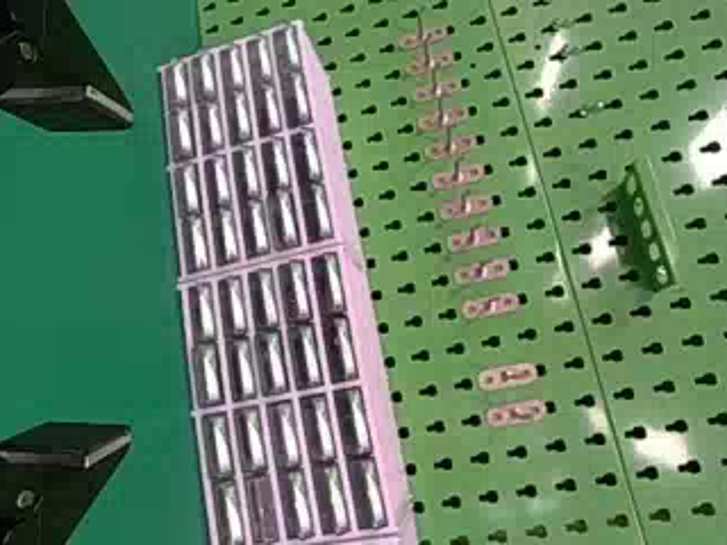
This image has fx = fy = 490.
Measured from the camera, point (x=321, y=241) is 0.600 m away.
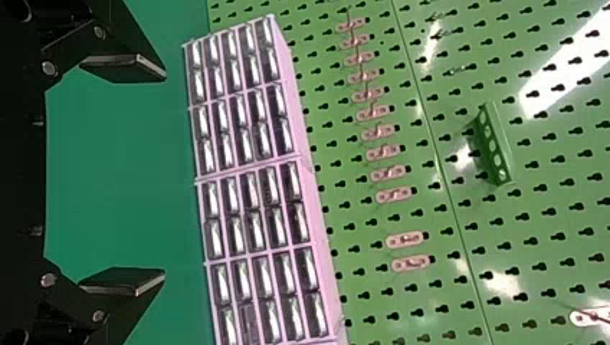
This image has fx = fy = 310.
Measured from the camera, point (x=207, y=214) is 0.609 m away.
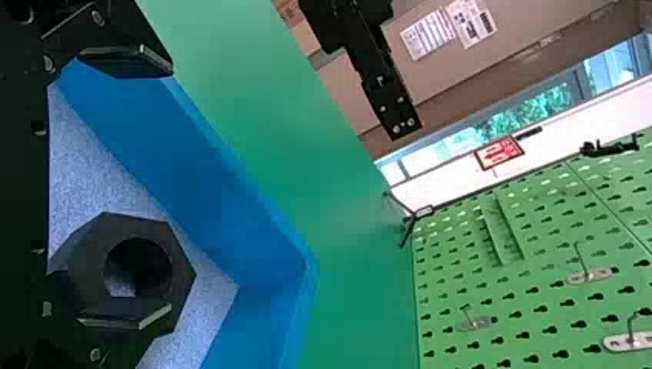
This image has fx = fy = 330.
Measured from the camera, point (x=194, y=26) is 0.537 m away.
